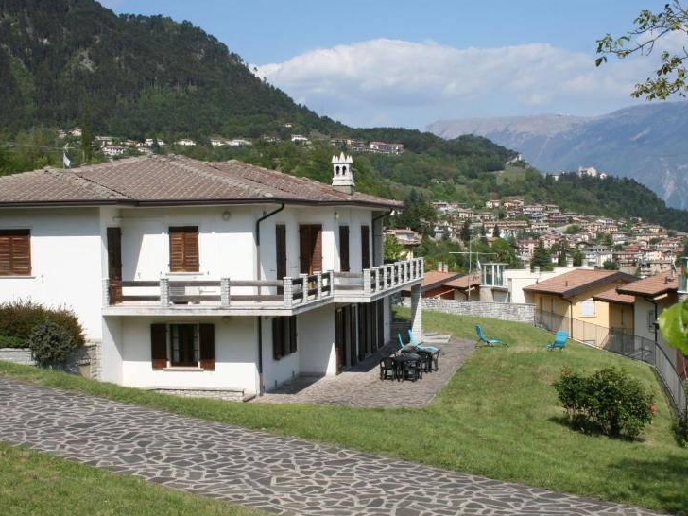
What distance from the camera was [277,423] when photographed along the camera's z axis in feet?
53.0

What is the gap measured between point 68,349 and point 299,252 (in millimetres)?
7748

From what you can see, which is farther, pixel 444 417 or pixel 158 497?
pixel 444 417

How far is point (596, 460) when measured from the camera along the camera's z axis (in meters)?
15.3

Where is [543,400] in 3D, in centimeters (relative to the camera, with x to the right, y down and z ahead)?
(560, 399, 2412)

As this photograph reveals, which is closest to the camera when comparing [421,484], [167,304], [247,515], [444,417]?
[247,515]

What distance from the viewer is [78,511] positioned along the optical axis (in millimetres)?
10008

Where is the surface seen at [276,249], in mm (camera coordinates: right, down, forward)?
(-1895, -249, 24460)

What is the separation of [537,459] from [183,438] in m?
6.03

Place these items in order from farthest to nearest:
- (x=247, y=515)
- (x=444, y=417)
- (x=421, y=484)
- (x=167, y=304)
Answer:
(x=167, y=304), (x=444, y=417), (x=421, y=484), (x=247, y=515)

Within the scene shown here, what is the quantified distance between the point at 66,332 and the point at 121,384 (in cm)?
256

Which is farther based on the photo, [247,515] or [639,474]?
[639,474]

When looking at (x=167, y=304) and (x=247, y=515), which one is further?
(x=167, y=304)

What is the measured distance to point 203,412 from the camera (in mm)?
16862

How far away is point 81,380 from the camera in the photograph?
19.3 metres

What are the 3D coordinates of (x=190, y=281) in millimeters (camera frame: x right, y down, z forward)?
(-3880, 589, 22050)

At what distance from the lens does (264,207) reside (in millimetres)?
22945

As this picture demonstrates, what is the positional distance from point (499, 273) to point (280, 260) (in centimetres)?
4480

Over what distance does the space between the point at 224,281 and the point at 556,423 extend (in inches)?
346

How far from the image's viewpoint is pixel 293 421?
53.7 ft

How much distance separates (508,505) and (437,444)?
343 centimetres

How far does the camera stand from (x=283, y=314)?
21.8m

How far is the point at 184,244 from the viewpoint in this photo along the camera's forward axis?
23.3m
